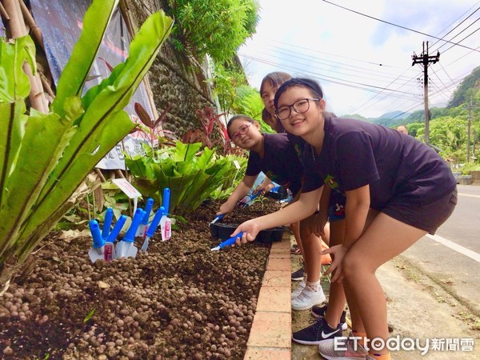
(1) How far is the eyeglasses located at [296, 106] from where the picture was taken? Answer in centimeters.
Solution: 187.2 centimeters.
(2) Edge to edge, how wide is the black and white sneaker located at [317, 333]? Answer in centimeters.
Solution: 10.5 centimeters.
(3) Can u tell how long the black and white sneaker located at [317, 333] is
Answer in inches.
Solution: 8.8 inches.
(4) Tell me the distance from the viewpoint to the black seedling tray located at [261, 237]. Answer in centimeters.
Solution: 265.2 centimeters.
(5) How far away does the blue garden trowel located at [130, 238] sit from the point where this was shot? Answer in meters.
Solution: 1.906 meters.
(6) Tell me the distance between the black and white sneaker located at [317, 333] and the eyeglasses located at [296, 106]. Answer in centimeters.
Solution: 100.9 centimeters.
